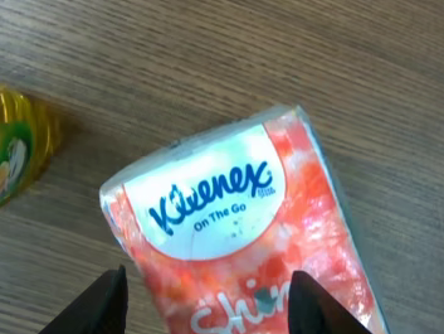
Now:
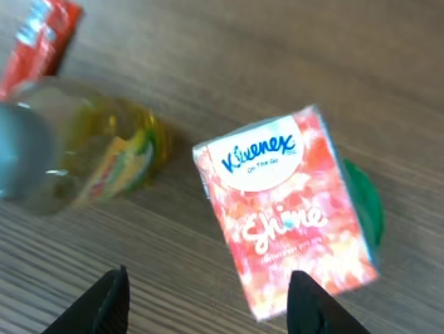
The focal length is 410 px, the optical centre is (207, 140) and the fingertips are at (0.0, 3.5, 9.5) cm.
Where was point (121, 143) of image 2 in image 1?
out of view
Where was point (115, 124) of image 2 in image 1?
out of view
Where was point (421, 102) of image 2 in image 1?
[383, 56]
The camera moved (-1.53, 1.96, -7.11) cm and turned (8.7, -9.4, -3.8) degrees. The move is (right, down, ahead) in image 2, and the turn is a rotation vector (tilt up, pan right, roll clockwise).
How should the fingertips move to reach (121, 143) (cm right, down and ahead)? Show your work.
In image 1: out of view, so can't triangulate
Depth ≈ 18.5 cm
Right of the camera = (x - centre x) * depth / focal length = (121 - 207) * 18.5 / 410 = -3.9 cm
Down from the camera = (y - centre y) * depth / focal length = (143 - 140) * 18.5 / 410 = 0.1 cm
Offset = (right, down, depth) - fingertips = (-3.9, 0.1, 18.5) - (0.0, 3.5, 9.5) = (-3.9, -3.4, 9.0) cm
Is that point where the fingertips would close? no
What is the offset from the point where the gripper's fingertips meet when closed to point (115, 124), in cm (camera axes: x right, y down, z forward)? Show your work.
In image 1: out of view, so can't triangulate
Depth ≈ 17.8 cm
Right of the camera = (x - centre x) * depth / focal length = (115 - 207) * 17.8 / 410 = -4.0 cm
Down from the camera = (y - centre y) * depth / focal length = (124 - 140) * 17.8 / 410 = -0.7 cm
Offset = (right, down, depth) - fingertips = (-4.0, -0.7, 17.8) - (0.0, 3.5, 9.5) = (-4.0, -4.2, 8.3) cm
Is that point where the fingertips would close? no
